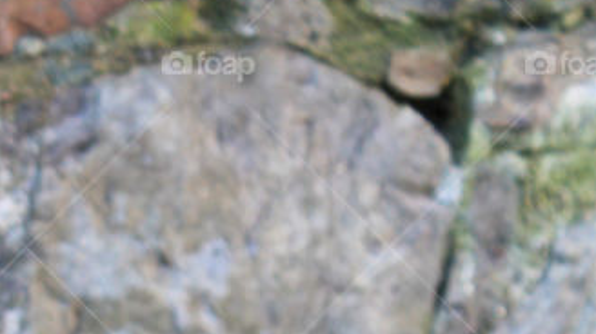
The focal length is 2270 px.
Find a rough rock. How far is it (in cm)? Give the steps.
Position in the image: (244, 247)
Edges: (48, 276), (444, 218)
Span in the image = √((444 − 48)² + (276 − 218)²) = 400 px
True span ≈ 22.8 cm
Distance = focal length × true span / span in the image = 2270 × 22.8 / 400 = 129.4 cm
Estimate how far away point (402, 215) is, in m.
1.32
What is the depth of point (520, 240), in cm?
135.3
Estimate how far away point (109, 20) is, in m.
1.25
